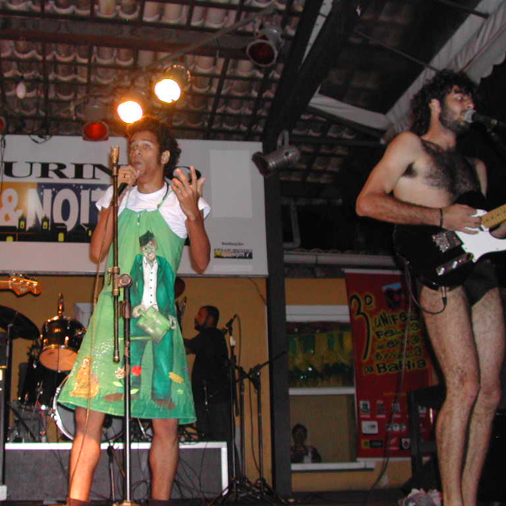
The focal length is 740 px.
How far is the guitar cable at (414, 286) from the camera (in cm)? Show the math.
Endpoints: (402, 270), (447, 303)
True size ≈ 20.8 cm
Apparent size = √((447 − 402)² + (303 − 270)²) = 56 px
Depth = focal length × true size / apparent size = 740 × 20.8 / 56 = 274.9 cm
